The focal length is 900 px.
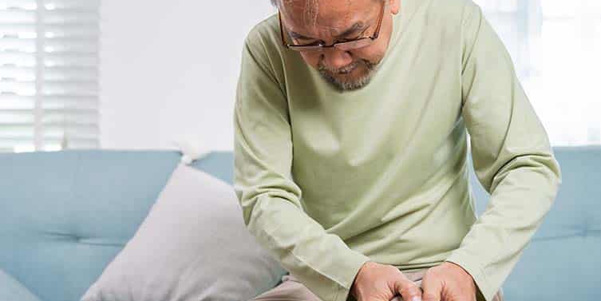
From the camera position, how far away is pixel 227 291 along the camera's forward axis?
2.15m

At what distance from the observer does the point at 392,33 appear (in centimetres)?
171

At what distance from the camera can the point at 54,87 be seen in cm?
342

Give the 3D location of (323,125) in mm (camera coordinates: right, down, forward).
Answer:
(44, -47, 1716)

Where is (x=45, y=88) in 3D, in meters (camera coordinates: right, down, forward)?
(-0.98, -0.24, 3.42)

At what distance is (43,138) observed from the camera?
3.41m

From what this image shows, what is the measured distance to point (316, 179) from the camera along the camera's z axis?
173 cm

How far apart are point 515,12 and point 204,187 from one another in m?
1.52

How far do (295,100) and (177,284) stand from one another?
0.70 metres

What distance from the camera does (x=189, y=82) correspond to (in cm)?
326

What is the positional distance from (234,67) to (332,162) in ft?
5.26

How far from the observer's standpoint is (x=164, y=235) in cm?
226

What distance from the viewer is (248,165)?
5.58 feet

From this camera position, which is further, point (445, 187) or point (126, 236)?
point (126, 236)

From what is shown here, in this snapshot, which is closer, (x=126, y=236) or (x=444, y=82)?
(x=444, y=82)

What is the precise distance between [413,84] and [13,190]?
1270mm

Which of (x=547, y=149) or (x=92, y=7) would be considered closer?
(x=547, y=149)

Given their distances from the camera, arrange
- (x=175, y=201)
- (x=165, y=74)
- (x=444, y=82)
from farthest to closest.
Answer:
(x=165, y=74) > (x=175, y=201) > (x=444, y=82)

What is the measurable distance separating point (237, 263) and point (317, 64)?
775mm

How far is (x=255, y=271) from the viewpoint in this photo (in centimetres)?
218

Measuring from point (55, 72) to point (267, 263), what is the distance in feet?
5.24

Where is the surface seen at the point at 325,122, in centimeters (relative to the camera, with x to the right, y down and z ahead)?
(5, -5, 171)

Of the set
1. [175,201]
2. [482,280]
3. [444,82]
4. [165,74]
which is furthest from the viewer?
[165,74]
